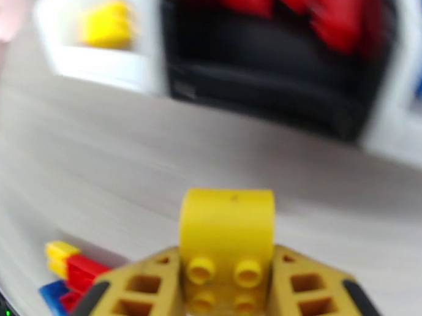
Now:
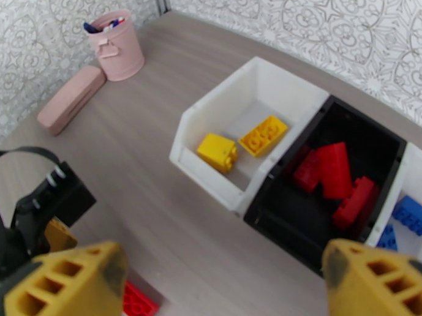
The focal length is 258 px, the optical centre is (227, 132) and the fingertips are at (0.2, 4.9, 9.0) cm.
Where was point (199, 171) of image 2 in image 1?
[90, 63]
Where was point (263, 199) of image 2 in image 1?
[178, 50]
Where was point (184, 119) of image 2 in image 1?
[44, 14]
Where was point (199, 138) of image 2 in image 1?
[80, 25]
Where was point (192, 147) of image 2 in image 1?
[75, 41]
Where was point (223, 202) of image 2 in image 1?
[133, 86]
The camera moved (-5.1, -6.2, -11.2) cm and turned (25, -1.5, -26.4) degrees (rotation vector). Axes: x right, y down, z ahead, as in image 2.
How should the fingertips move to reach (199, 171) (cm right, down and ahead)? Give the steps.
Same point in image 1: (90, 63)
Lens distortion: too large to triangulate
Depth by eye ≈ 29.7 cm
Right of the camera = (x - centre x) · depth / focal length = (199 - 227) · 29.7 / 258 = -3.2 cm
Down from the camera = (y - centre y) · depth / focal length = (171 - 132) · 29.7 / 258 = 4.5 cm
From the fingertips = (right, down, depth) - fingertips = (-3.2, 4.5, 29.7) - (0.2, 4.9, 9.0) = (-3.4, -0.4, 20.7) cm
Would closing now pinch that exact spot? no
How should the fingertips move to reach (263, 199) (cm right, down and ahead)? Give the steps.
Same point in image 1: (178, 50)
Lens distortion: small
Corrected for the turn = (178, 50) rotated by (-25, 1.5, 26.4) degrees = (202, 151)
Shift in x = 202 - 263 = -61 px
Pixels from centre = 202 - 227 = -25 px
Depth = (focal length · move right - pixels from centre · move ahead) / shift = (258 · (-5.1) - (-25) · (-11.2)) / (-61) = (-1315.8 - 280) / (-61) = -1595.8 / (-61) = 26.2 cm
Right of the camera ≈ 3.8 cm
Down from the camera ≈ 7.1 cm
From the fingertips = (right, down, depth) - fingertips = (3.8, 7.1, 26.2) - (0.2, 4.9, 9.0) = (3.6, 2.2, 17.2) cm
Would closing now pinch that exact spot? no
